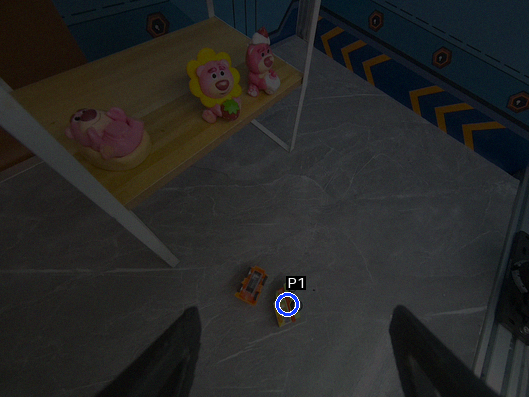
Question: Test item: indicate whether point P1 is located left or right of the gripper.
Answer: left

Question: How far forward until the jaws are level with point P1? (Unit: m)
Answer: 0.151

